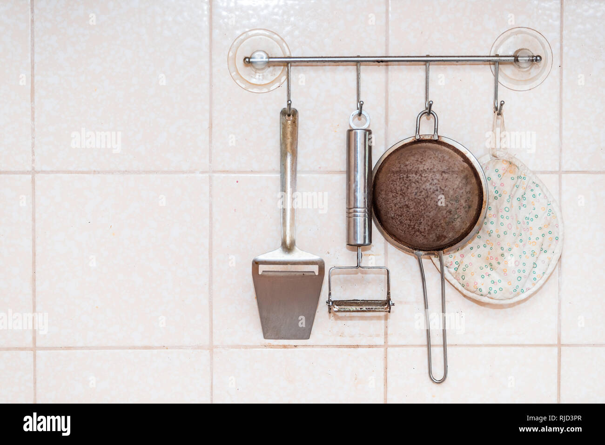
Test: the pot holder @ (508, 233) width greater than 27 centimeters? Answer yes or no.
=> no
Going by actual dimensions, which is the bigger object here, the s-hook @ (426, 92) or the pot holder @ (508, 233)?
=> the pot holder
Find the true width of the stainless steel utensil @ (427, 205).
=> about 10.0 centimeters
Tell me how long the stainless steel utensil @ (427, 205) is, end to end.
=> about 24.3 centimeters
